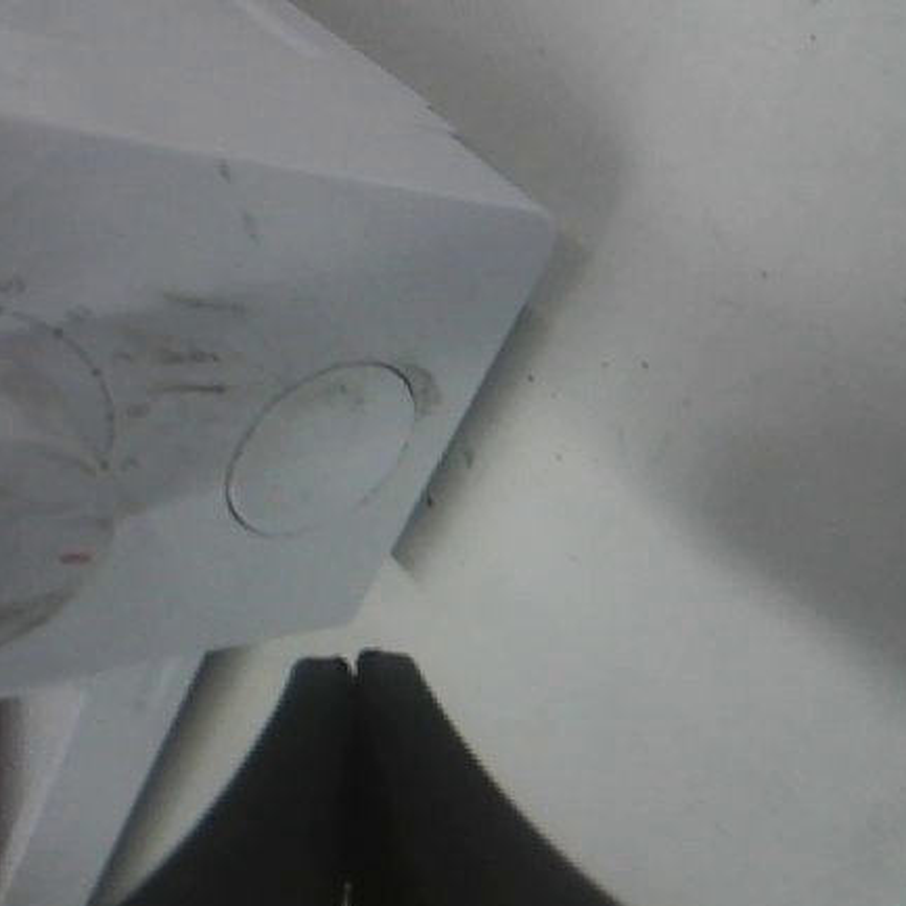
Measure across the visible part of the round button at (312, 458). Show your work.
True size ≈ 3.4 cm
Endpoints: (246, 525), (399, 372)
Size in the image = √((399 − 246)² + (525 − 372)²) = 216 px
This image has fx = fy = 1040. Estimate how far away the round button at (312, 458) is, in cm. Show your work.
Distance = focal length × true size / size in the image = 1040 × 3.4 / 216 = 16.4 cm
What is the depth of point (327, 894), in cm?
7.7
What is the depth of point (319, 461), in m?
0.17
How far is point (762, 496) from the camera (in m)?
0.16
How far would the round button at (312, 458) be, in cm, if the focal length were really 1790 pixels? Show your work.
Distance = focal length × true size / size in the image = 1790 × 3.4 / 216 = 28.2 cm
